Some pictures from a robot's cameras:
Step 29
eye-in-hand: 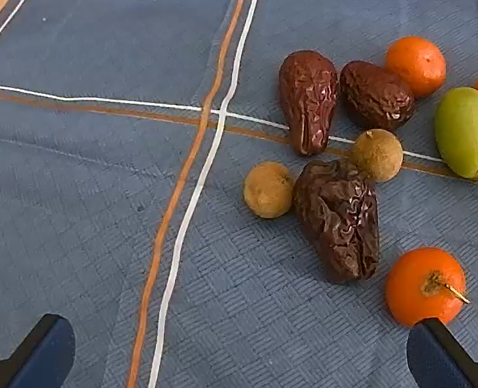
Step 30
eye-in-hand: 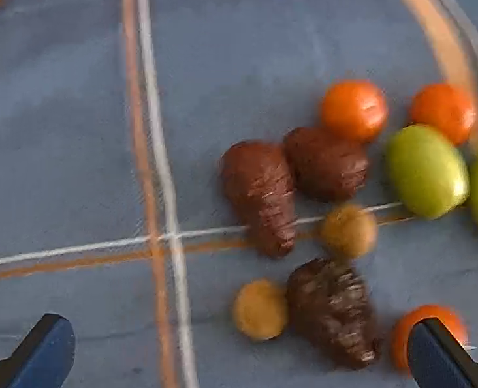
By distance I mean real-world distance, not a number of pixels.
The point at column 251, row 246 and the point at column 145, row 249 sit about 2 inches from each other.
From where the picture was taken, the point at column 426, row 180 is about 7 inches away.
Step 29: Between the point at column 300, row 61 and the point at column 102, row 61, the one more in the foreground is the point at column 300, row 61.
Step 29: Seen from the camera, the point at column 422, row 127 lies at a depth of 8 inches.
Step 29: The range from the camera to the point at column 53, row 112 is 9 inches.
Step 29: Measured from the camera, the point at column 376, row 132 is 7 inches away.
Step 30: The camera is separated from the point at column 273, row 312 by 7 inches.
